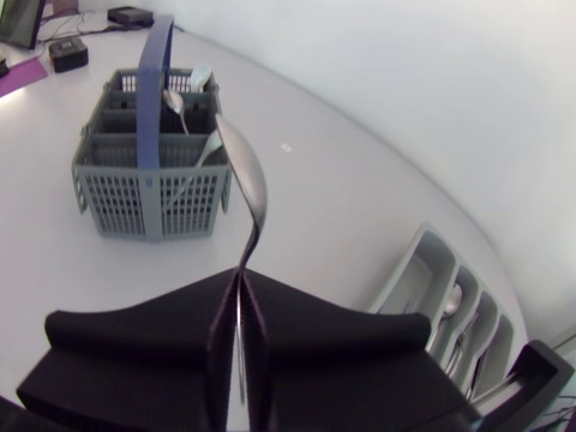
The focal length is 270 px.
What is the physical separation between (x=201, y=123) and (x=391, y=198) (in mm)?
367

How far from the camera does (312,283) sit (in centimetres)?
33.2

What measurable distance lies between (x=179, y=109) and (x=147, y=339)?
321mm

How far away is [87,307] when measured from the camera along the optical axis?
0.216 metres

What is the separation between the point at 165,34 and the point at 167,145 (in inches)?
4.65

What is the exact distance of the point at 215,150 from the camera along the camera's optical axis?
0.865 ft

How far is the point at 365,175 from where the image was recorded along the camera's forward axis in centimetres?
51.6

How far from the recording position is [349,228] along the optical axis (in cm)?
41.2

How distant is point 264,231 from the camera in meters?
0.358

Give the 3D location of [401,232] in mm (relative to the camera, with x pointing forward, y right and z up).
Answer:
(449, 199, -30)

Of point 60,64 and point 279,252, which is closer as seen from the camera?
point 279,252

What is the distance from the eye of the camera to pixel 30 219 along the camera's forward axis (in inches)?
9.33

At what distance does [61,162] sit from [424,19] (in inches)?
29.53

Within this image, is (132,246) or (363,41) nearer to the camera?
(132,246)

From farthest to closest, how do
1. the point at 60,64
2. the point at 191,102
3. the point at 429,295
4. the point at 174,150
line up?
the point at 60,64, the point at 429,295, the point at 191,102, the point at 174,150

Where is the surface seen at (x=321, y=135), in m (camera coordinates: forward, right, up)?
(0.558, 0.073, 0.169)

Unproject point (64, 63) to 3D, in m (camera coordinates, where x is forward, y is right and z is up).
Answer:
(0.433, -0.550, 0.391)

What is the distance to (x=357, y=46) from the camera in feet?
1.819

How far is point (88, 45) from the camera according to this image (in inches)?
22.77

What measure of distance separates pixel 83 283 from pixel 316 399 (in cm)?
29.7

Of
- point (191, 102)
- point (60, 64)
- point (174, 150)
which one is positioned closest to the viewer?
point (174, 150)

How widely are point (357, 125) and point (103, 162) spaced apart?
0.579 meters

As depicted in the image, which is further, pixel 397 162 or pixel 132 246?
pixel 397 162
